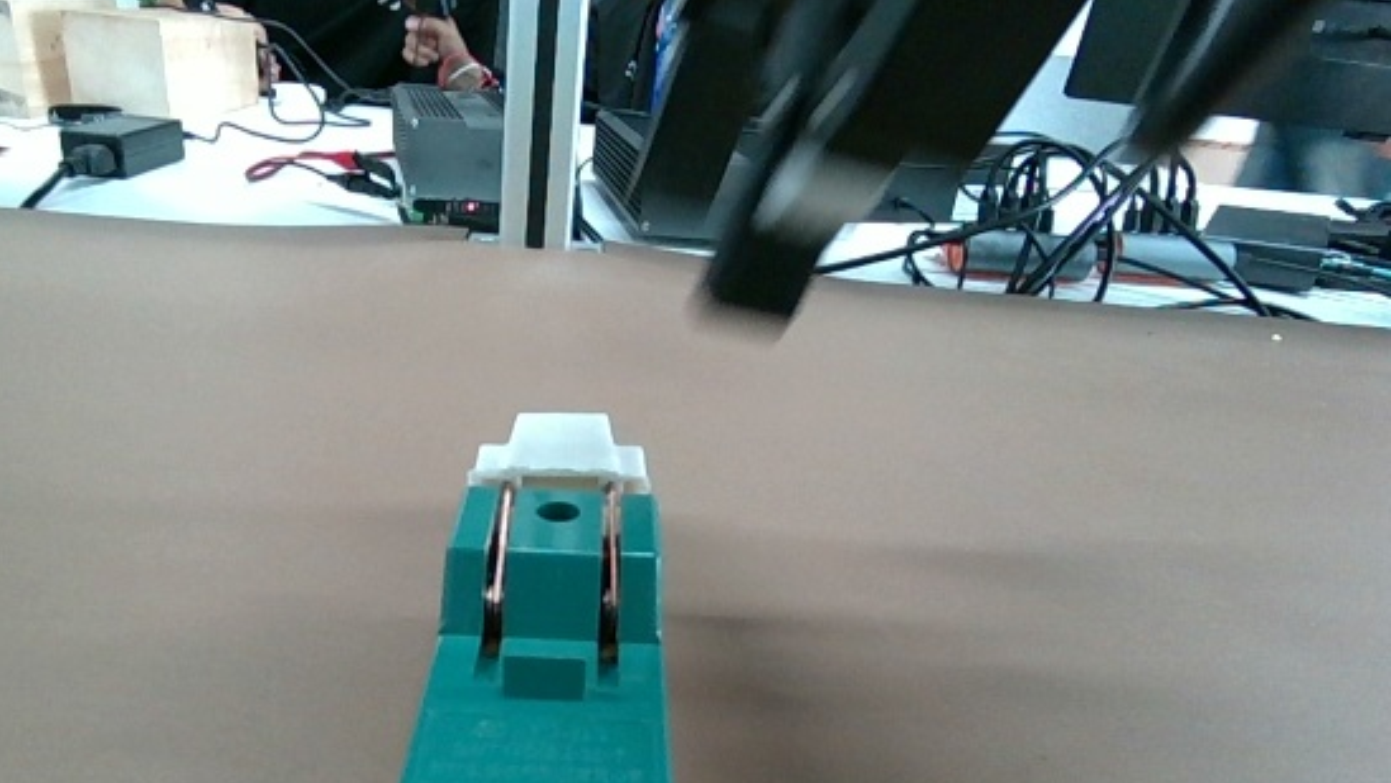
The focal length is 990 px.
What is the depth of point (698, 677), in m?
0.226
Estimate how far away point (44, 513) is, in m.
0.267
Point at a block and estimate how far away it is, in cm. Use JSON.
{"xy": [183, 67], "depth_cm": 89.0}
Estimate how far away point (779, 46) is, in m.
0.178
